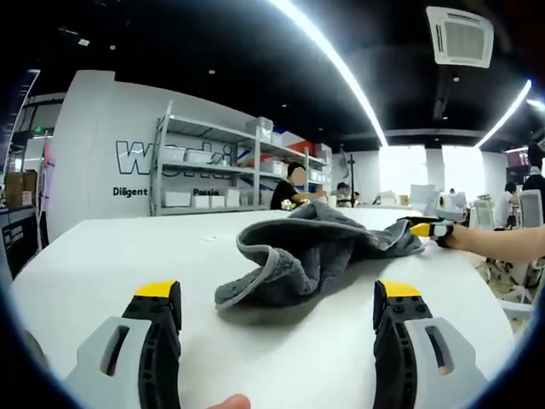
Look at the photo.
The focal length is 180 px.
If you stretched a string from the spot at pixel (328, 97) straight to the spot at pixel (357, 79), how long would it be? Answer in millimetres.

717mm

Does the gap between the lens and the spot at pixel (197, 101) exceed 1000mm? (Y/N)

Y

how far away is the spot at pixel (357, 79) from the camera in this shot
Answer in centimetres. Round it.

238cm

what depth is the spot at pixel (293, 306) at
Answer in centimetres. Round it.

16cm

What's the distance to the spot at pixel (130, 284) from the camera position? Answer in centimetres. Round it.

16cm

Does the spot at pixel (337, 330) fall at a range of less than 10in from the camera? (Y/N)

Y

